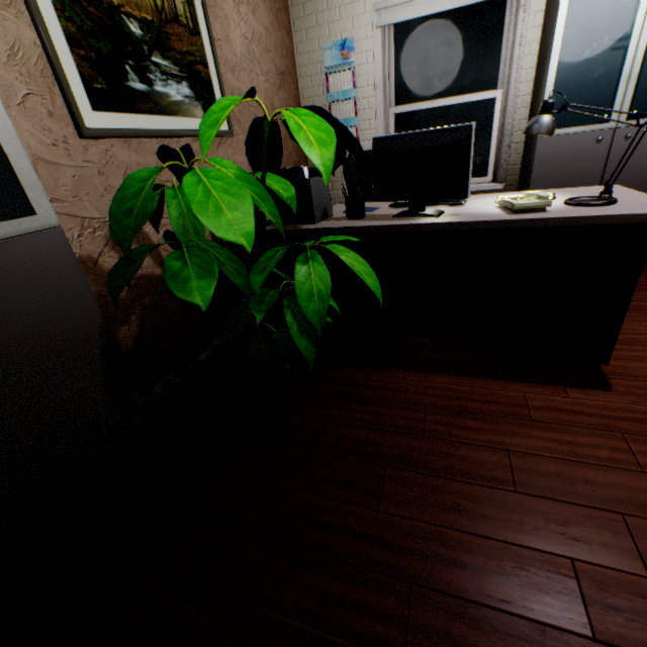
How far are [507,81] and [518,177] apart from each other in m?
0.89

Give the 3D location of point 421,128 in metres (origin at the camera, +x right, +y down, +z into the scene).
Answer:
(1.08, -2.15, 3.58)

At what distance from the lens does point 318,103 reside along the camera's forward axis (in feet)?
12.0

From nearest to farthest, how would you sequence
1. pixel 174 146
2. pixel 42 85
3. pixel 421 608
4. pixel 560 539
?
1. pixel 421 608
2. pixel 560 539
3. pixel 42 85
4. pixel 174 146

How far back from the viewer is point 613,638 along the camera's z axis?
0.89 m

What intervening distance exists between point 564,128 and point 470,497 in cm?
307

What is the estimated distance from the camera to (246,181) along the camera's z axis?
125 cm

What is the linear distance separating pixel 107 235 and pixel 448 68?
3605 mm

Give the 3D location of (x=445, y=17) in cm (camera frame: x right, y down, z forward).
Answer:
(118, -296, 313)

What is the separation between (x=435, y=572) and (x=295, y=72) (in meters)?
4.43

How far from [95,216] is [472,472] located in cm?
213

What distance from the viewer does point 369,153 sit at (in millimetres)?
3125

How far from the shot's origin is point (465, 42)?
317 cm

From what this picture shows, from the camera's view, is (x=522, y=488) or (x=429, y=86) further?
(x=429, y=86)

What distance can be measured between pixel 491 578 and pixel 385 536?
1.14 ft

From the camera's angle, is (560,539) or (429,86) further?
(429,86)

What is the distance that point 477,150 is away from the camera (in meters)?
3.51

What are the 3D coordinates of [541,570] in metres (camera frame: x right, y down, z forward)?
(0.70, 0.79, 1.04)

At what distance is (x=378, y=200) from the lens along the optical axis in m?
1.95

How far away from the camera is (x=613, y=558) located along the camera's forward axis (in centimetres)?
104

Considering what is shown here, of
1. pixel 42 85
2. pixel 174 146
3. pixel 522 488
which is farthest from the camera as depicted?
pixel 174 146

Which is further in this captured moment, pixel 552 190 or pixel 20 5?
pixel 552 190

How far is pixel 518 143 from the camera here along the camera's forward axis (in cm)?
327
